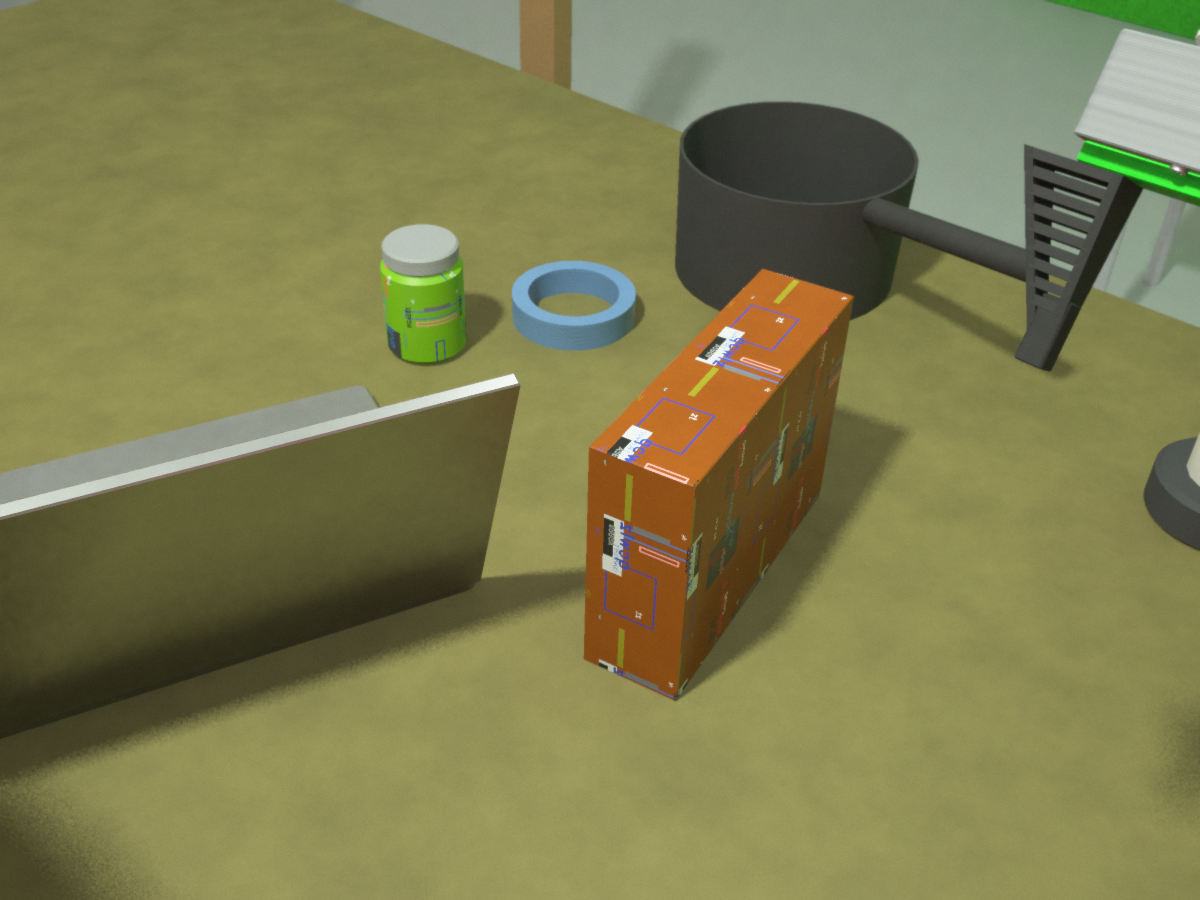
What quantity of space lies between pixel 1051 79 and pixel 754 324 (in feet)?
9.45

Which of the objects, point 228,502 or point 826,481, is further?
point 826,481

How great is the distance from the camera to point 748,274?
3.428 ft

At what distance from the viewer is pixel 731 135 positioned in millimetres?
1152

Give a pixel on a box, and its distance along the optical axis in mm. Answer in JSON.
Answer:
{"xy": [709, 479], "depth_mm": 659}

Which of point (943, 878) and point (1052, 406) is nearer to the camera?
point (943, 878)

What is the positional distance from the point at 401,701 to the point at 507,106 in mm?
849

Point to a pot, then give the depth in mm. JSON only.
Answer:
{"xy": [801, 232], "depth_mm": 1009}

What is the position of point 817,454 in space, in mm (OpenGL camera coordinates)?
(145, -3, -847)

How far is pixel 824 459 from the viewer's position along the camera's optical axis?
0.87m

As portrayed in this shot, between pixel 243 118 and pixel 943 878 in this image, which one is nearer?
pixel 943 878

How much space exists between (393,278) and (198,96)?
1.934 ft

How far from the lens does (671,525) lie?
2.187 feet

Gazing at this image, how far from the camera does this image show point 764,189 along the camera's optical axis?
3.926ft

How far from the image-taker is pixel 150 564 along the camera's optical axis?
0.63 meters

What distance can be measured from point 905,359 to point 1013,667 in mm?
332

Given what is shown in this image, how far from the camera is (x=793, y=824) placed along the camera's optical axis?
0.68 m

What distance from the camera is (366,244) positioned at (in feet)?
3.80

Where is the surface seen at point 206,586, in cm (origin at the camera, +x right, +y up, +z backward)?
(-20.7, -7.2, -66.9)
